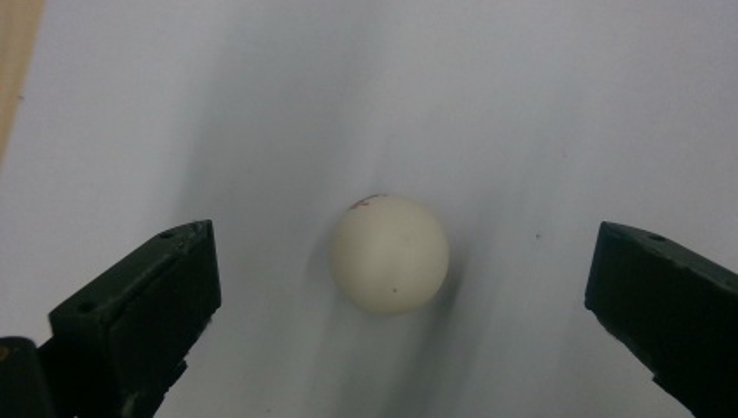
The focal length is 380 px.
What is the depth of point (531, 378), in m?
0.140
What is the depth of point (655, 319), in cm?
6.2
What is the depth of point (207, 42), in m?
0.167
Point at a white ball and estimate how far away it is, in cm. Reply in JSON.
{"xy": [390, 244], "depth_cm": 11.2}
